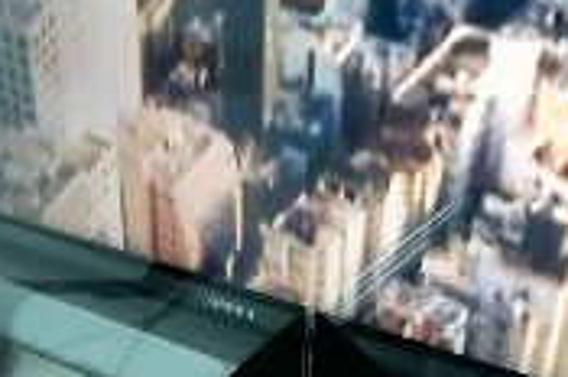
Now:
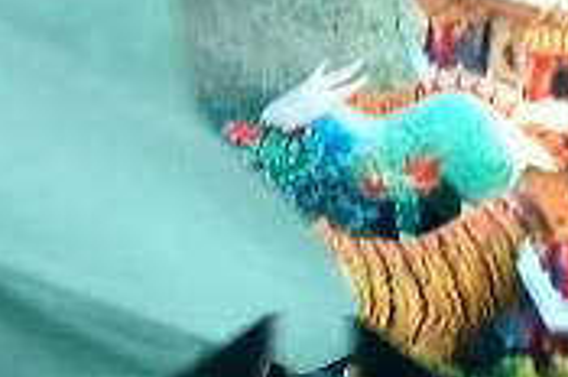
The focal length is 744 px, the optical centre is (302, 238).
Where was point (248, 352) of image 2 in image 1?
on the gripper
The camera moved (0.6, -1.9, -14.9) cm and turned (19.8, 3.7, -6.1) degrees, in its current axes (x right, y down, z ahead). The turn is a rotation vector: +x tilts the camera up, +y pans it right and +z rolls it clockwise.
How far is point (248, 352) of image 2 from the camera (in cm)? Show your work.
Same point in image 1: it moves with the camera, so can't triangulate
Estimated depth ≈ 16.9 cm
